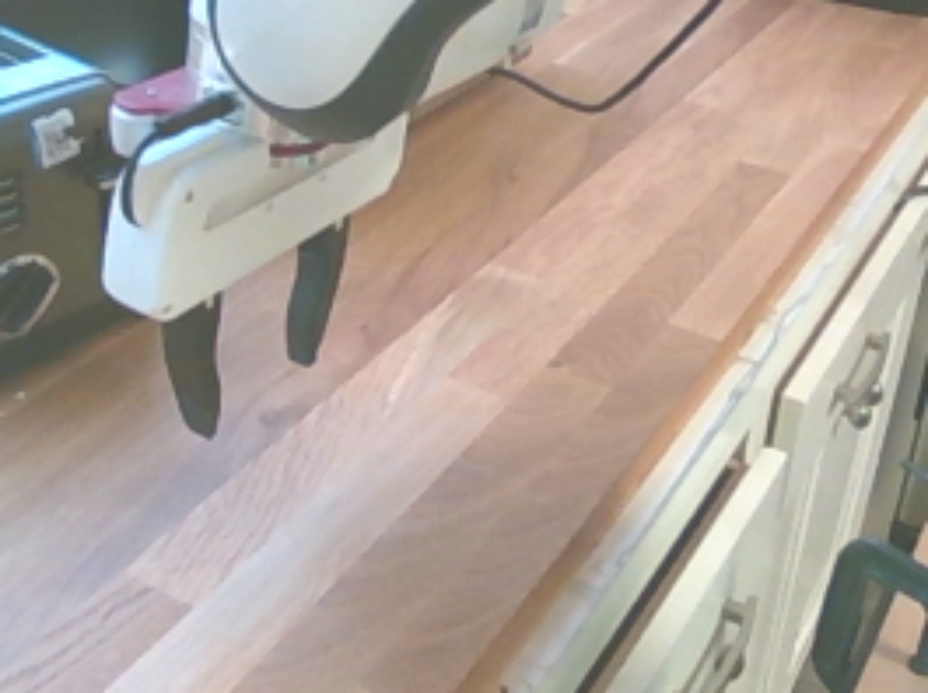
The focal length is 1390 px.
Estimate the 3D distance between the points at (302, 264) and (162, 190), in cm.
16.5
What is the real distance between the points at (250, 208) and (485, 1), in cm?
22.8
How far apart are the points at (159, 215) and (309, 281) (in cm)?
16.7
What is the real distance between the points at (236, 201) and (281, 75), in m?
0.163
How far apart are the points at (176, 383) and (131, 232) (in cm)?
11.9
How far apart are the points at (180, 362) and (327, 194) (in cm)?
11.3
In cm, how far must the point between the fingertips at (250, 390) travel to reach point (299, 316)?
5.0
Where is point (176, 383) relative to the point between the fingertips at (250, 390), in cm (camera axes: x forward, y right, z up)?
-5.3, -2.4, 1.2
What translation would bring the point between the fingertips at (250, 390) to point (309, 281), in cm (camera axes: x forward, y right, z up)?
1.0, 3.1, 5.9
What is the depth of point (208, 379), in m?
0.710
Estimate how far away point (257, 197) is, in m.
0.687
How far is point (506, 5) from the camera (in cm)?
58.9
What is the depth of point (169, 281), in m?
0.642
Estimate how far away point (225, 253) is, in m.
0.674
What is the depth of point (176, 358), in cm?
70.9
